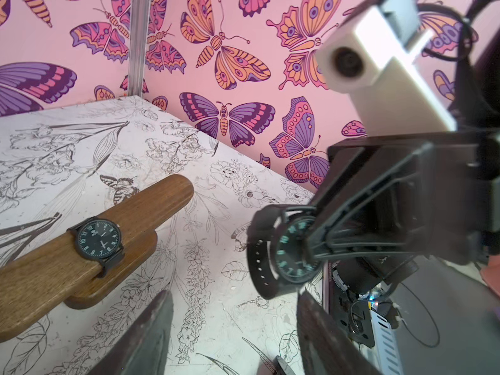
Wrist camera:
**Question:** The watch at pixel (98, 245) left of the hand? Yes or no?
**Answer:** yes

**Question:** Looking at the picture, would you say the brown wooden stand at pixel (5, 302) is left or right of the watch?
**Answer:** left

**Question:** Would the gripper's fingertips stop short of the watch on a forward move of 8 inches? Yes or no?
**Answer:** no

**Question:** In this image, which way should the gripper move vertically to get farther from the brown wooden stand at pixel (5, 302)? Answer up or down.
**Answer:** up

